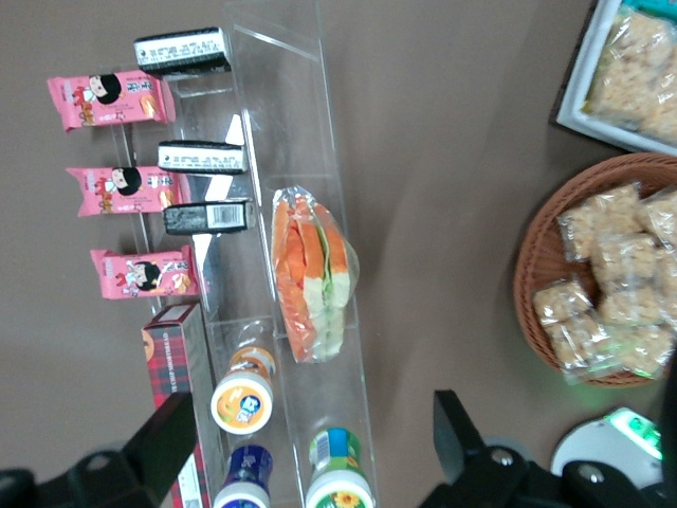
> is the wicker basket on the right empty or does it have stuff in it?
it's full of small clear-wrapped snacks.
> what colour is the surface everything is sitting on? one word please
grey
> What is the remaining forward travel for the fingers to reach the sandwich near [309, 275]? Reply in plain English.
To be level with the sandwich near [309, 275], the gripper must still advance 11.4 centimetres.
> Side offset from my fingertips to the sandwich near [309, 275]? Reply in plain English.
The side offset from the fingertips to the sandwich near [309, 275] works out to 1.3 centimetres left.
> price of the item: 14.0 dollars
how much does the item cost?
14.0 dollars
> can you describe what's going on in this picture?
a clear plastic tray holds a wrapped sandwich, some pink and black snack packets, a dark red box and a few capped bottles. to the right there's a wicker basket of wrapped snacks, with part of another container above it. black gripper parts poke in along the bottom edge.
